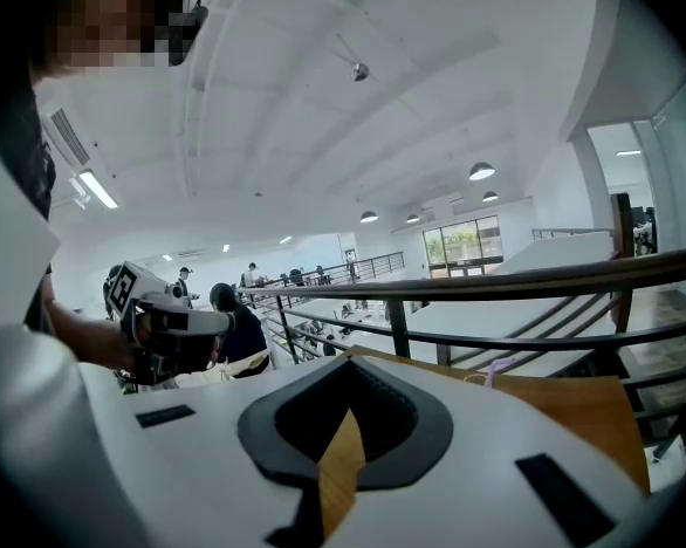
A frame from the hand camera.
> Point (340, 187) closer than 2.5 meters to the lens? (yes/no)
No
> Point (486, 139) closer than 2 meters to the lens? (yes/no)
No
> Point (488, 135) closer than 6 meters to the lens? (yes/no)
Yes
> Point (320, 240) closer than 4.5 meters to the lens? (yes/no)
No
